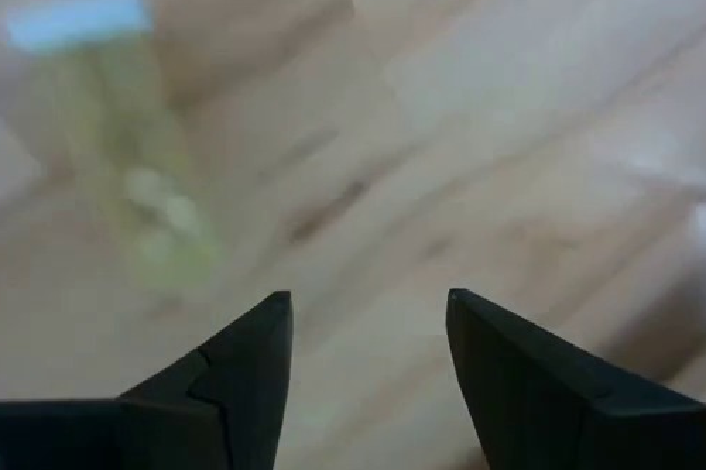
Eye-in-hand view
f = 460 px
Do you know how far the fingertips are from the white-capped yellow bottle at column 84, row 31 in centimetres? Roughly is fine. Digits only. 9
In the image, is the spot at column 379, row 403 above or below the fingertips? below
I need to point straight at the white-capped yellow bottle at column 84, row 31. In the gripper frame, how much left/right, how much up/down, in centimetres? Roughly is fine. left: 7, up: 6
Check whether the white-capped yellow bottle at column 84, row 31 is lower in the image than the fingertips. no
